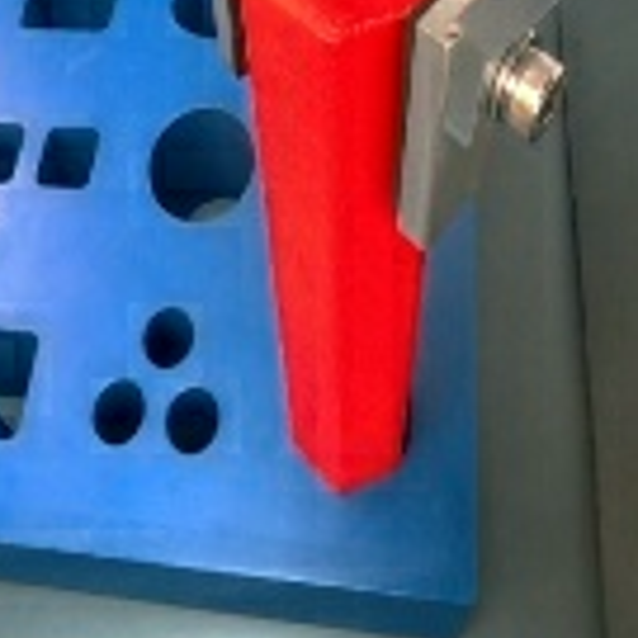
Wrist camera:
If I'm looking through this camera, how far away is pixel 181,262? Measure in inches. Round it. 11 in
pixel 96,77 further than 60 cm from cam No
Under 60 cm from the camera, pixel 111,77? Yes
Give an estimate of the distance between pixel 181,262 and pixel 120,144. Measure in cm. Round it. 5 cm
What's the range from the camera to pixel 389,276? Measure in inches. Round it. 6 in
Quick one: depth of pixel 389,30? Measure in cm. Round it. 11 cm
